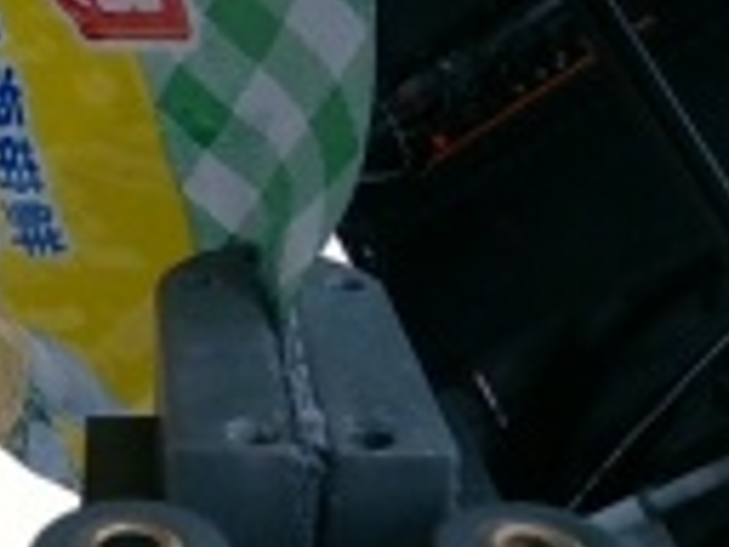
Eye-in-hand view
Camera distance of the spot at pixel (x=669, y=287)?
approx. 2.01 metres
How far back from the lens is the spot at pixel (x=264, y=413)?
approx. 0.08 metres
In this picture, how far from the camera is the spot at pixel (x=720, y=282)?
approx. 2.03 metres
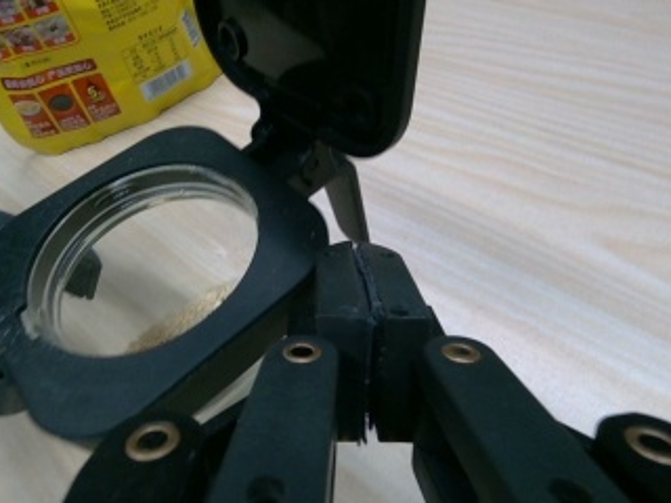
Camera distance of the flipped-up lid seen at (x=321, y=61)?
approx. 0.10 metres
How far back from the lens is the spot at pixel (x=141, y=380)?
approx. 0.08 metres
In this picture, how far from the camera is the spot at pixel (x=489, y=49)?
approx. 0.29 metres
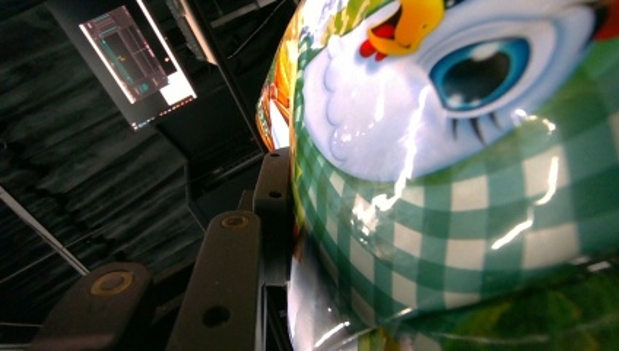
Camera distance of the lit screen seen at (x=137, y=59)?
approx. 1.49 metres
How far back from the lens is the spot at pixel (x=225, y=170)?
approx. 2.06 metres
In this picture, how far from the camera is the spot at pixel (x=419, y=302)?
approx. 0.06 metres
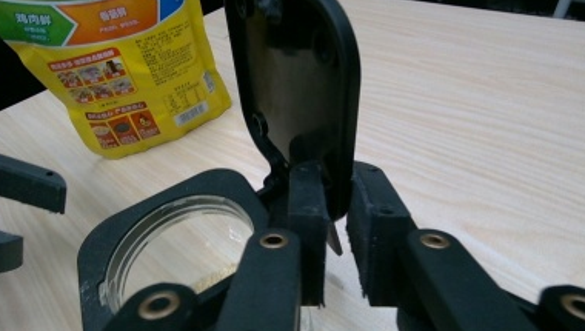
Camera distance of the raised lid seen at (x=302, y=82)?
approx. 0.10 metres
How far back from the lens is the spot at pixel (x=88, y=145)?
approx. 0.30 metres
In this picture, how far from the camera is the spot at pixel (x=448, y=160)?
approx. 0.25 metres
